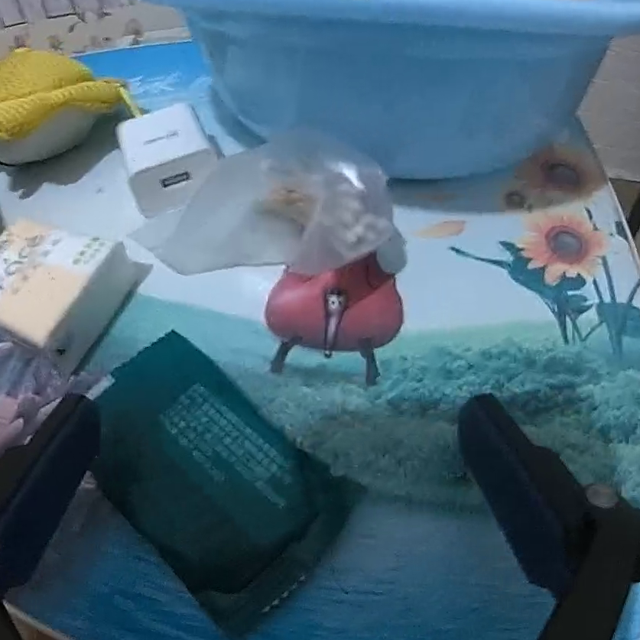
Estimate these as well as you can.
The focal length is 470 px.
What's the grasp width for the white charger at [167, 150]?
3.5 centimetres

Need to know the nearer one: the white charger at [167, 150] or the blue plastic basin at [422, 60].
the blue plastic basin

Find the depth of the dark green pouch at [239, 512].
10.7 centimetres

